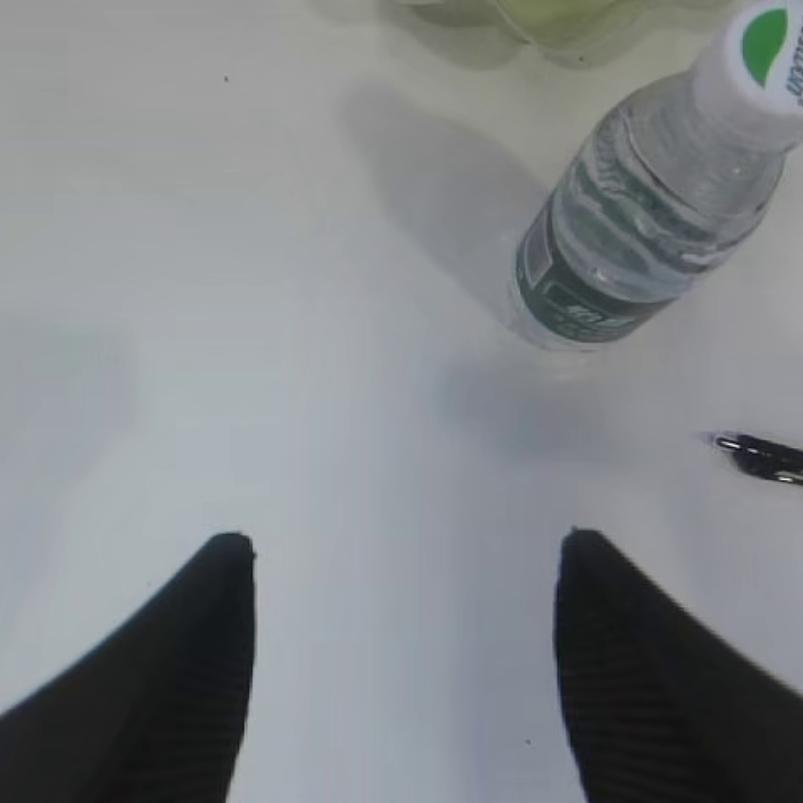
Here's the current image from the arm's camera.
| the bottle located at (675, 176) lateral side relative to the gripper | right |
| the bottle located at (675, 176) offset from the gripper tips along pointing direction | 12.8cm |
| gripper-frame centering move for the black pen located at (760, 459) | 15.0cm right and 8.4cm down |
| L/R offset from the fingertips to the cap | 8.3cm right |
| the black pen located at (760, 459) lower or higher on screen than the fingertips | higher |
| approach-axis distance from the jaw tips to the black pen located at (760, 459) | 21.0cm |
